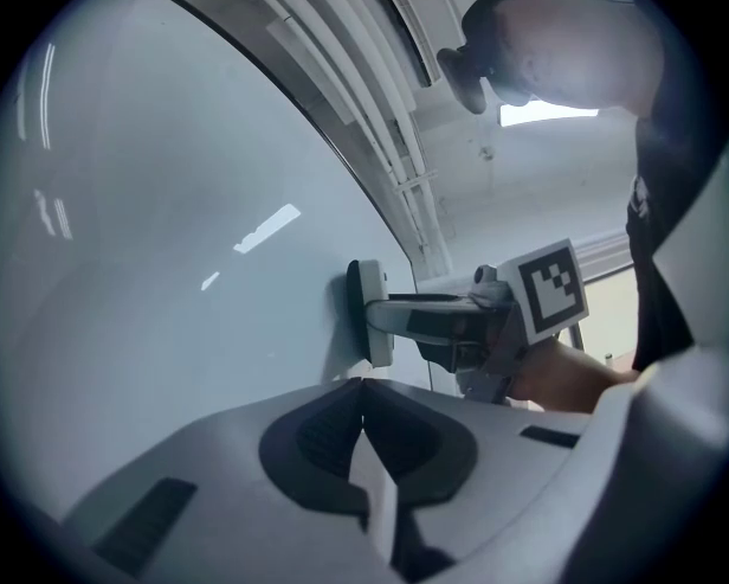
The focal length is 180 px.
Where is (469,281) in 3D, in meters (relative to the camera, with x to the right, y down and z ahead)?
(1.036, -0.104, 1.622)

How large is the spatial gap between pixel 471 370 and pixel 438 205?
274.7 centimetres

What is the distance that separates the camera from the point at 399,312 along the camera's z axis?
14.4 cm

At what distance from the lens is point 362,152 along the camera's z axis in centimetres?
152.1

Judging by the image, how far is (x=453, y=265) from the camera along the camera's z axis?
200.4 cm

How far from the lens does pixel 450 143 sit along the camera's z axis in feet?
4.970

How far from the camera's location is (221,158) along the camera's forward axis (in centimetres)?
9.1

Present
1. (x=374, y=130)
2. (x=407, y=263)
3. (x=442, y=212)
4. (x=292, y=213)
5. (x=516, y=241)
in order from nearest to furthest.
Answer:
(x=292, y=213), (x=407, y=263), (x=374, y=130), (x=516, y=241), (x=442, y=212)

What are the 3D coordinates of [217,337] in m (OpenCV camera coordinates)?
(-0.080, 0.025, 0.079)

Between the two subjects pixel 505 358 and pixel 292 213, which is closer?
pixel 505 358

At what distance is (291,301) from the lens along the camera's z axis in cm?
13.5

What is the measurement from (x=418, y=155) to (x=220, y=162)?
5.246 feet

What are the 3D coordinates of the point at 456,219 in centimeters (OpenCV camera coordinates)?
(126.1, -99.1, 220.1)

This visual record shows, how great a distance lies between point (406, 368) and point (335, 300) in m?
0.257

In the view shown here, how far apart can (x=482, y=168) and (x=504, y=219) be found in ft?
2.369

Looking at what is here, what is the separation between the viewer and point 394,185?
142.4 cm

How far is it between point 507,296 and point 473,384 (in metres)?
0.086

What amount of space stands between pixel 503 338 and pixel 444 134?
2250 millimetres

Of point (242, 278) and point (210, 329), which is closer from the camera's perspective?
point (210, 329)

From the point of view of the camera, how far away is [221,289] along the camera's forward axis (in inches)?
3.42

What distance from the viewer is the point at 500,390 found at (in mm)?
133

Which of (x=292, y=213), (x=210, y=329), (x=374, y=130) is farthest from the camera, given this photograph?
(x=374, y=130)

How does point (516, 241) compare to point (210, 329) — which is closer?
point (210, 329)
